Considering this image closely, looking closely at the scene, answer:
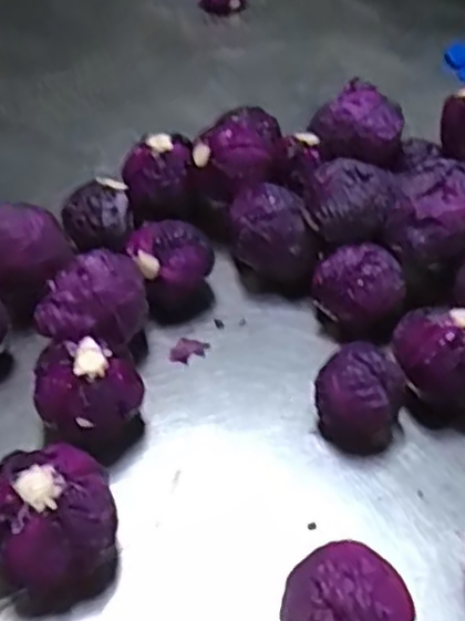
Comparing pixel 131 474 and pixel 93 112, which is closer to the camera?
pixel 131 474

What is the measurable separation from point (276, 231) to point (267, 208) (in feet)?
0.133

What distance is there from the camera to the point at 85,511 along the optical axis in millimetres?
648

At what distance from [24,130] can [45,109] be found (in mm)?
53

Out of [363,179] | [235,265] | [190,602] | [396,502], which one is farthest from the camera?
[235,265]

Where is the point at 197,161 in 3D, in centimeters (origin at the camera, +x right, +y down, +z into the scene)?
(-4.4, -19.1, 97.0)

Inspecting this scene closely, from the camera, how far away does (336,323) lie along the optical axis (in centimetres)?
91.6

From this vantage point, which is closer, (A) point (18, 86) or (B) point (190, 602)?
(B) point (190, 602)

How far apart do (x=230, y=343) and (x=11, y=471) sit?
324 millimetres

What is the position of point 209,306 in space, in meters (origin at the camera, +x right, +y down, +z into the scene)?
(-0.029, -0.006, 0.972)

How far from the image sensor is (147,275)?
89.2 centimetres

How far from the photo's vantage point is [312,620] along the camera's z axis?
22.47 inches

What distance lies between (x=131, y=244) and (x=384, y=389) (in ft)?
1.160

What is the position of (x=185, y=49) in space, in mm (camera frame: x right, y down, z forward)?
(-88, -493, 1432)

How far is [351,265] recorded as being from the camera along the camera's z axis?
2.806 ft

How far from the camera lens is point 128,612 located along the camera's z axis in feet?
2.198

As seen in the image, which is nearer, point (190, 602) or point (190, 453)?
point (190, 602)

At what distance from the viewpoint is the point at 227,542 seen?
0.710 m

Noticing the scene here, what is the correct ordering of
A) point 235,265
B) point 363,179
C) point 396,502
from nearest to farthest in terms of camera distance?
point 396,502 → point 363,179 → point 235,265

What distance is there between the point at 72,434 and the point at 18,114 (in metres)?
0.760

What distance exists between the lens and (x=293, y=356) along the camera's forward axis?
884mm

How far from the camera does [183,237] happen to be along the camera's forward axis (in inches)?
35.36

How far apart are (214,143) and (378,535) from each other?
0.515 m
